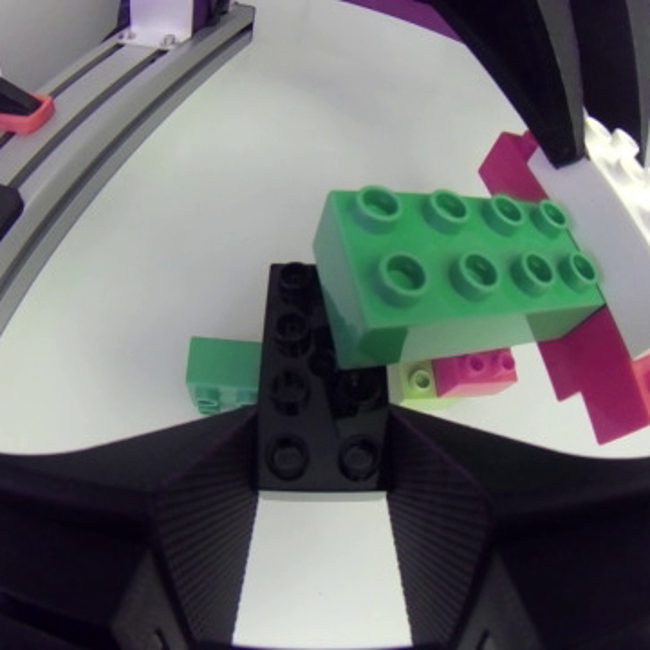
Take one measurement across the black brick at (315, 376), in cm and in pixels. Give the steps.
Real size ≈ 2.9 cm
Edges: (261, 375), (384, 379)
Size in the image = √((384 − 261)² + (379 − 375)²) = 123 px
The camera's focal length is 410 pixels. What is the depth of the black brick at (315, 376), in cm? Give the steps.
Depth = focal length × real size ÷ size in the image = 410 × 2.9 ÷ 123 = 9.7 cm
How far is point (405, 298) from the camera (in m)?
0.068
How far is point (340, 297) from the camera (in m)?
0.077
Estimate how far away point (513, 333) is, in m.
0.084
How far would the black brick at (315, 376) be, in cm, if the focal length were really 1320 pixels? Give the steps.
Depth = focal length × real size ÷ size in the image = 1320 × 2.9 ÷ 123 = 31.1 cm
